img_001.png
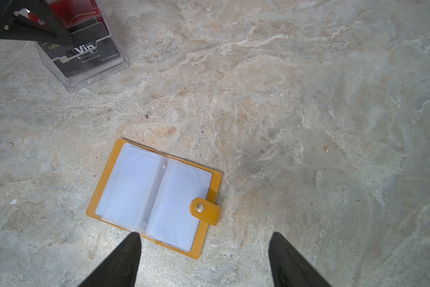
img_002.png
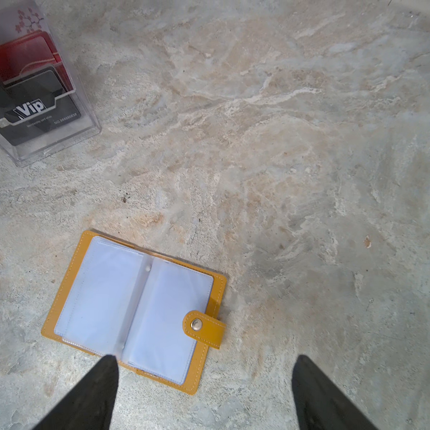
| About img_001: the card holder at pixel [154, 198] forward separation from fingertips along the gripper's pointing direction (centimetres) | 11.5 |
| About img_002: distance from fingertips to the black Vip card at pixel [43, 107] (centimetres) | 30.5 |
